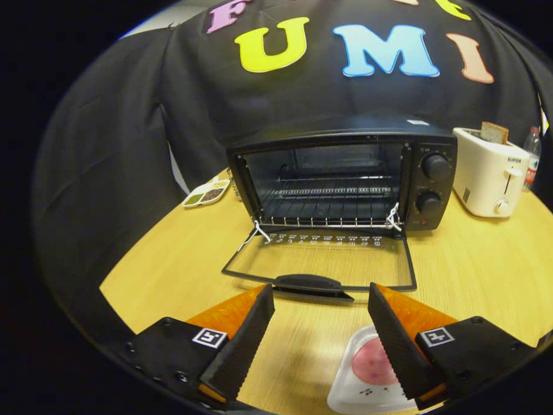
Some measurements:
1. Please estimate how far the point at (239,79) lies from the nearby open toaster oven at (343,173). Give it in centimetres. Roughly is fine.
61
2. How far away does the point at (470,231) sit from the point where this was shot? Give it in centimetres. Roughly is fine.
22
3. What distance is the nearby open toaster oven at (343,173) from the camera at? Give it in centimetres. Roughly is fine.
44
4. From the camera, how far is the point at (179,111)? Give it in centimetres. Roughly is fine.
75
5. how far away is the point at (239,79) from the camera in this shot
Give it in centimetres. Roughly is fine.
63
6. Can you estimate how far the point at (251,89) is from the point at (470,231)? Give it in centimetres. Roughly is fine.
84
